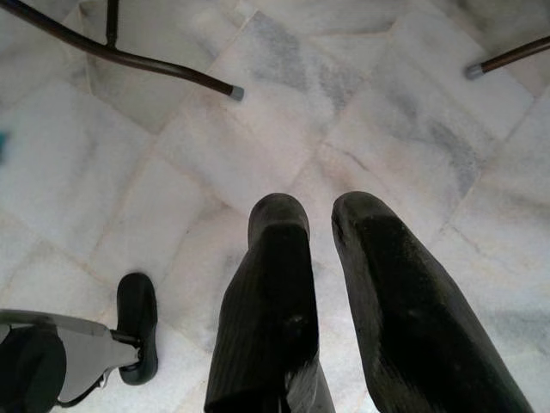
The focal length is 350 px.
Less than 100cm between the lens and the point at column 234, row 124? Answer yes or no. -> Yes
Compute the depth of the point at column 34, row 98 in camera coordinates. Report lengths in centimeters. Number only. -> 67.6
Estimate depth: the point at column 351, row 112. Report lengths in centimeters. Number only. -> 67.5
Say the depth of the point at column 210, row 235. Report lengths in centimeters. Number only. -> 64.8
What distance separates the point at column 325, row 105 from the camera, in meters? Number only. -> 0.677
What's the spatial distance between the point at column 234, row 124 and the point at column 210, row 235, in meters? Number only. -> 0.217
